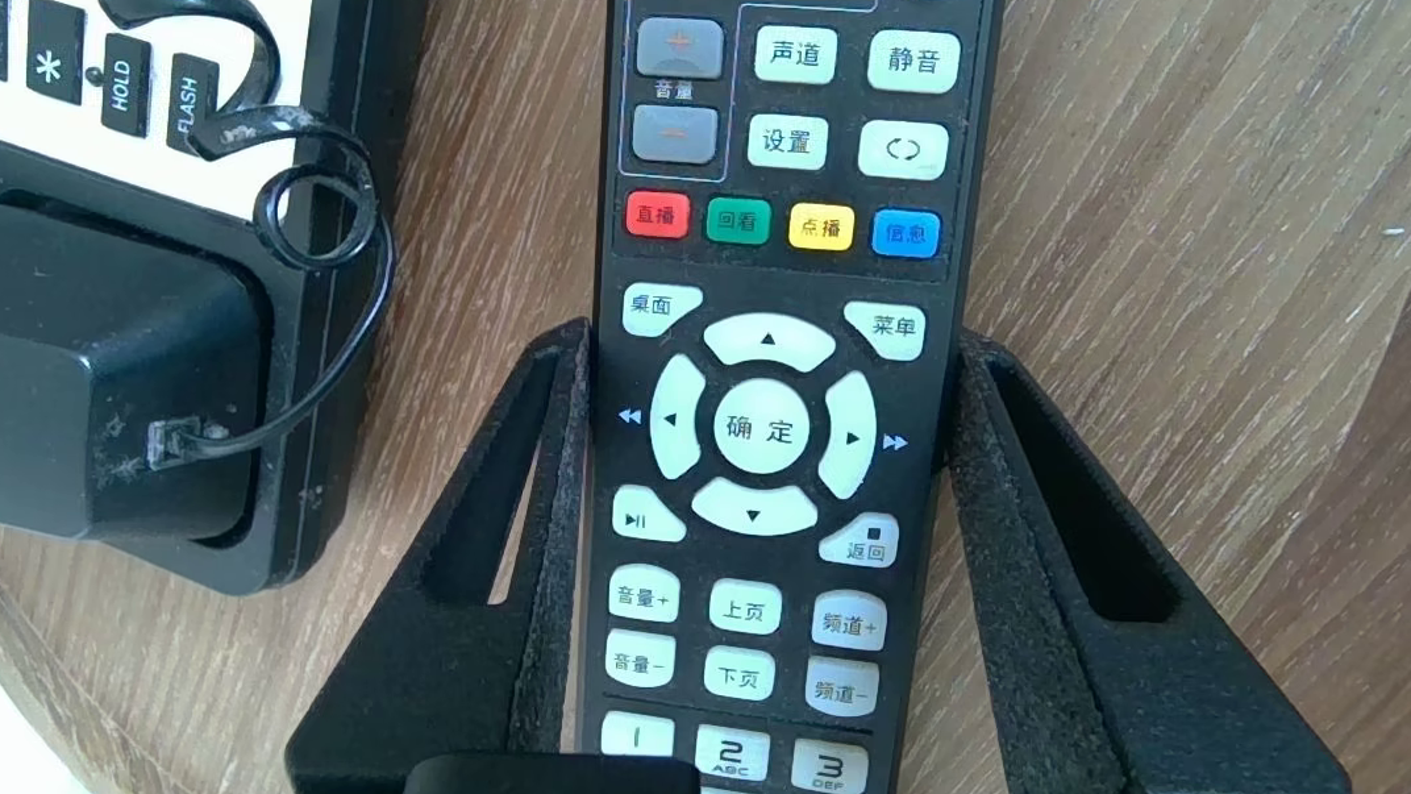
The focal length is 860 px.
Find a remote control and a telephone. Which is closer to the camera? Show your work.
Remote control: at (778, 290), depth ≈ 11.6 cm
Telephone: at (53, 40), depth ≈ 14.0 cm
Compare the depths: 11.6 < 14.0
Answer: remote control
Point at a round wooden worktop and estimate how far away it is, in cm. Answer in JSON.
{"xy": [1199, 225], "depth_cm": 12.8}
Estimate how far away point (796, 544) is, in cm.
12.3
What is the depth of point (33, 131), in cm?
14.6
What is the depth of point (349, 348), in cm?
14.9
